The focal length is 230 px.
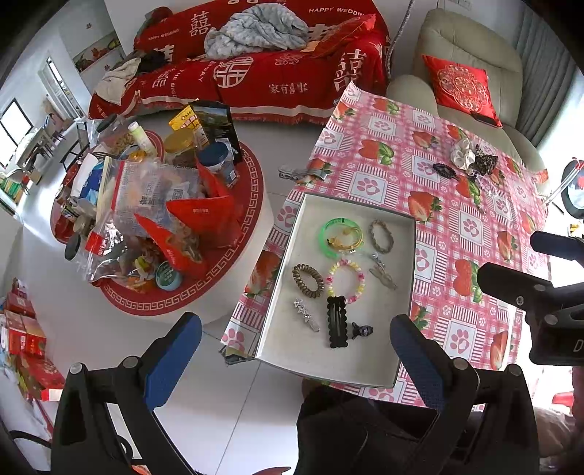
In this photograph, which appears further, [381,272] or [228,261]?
[228,261]

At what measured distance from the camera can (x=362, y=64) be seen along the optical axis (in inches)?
29.75

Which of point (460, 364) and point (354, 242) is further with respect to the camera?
point (354, 242)

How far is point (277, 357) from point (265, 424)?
26.24 inches

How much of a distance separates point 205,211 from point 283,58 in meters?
1.103

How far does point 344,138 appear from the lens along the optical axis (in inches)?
19.68

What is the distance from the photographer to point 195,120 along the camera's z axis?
65.1 centimetres

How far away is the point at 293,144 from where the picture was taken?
120.4 cm

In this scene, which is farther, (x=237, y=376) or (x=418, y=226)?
(x=237, y=376)

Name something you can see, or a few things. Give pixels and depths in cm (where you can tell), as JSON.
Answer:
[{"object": "leopard scrunchie", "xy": [484, 163]}, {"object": "red-covered sofa", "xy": [256, 72], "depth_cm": 97.4}, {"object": "yellow cord bracelet", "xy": [350, 237]}, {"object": "white scrunchie", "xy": [463, 152], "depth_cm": 44.0}, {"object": "black coil hair tie", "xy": [444, 170]}, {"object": "strawberry-print tablecloth", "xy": [456, 226], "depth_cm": 38.6}]

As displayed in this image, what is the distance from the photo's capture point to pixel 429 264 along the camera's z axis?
0.361 m

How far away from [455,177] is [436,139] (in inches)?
5.85

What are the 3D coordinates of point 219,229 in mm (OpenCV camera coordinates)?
(-184, -50, 531)

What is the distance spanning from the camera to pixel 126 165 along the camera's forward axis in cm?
52.1

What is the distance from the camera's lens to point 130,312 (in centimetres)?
55.9

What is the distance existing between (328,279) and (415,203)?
0.824ft

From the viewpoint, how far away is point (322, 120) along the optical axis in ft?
3.701

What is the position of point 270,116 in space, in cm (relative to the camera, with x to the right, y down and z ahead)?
(-14.7, -81.9, 120.9)
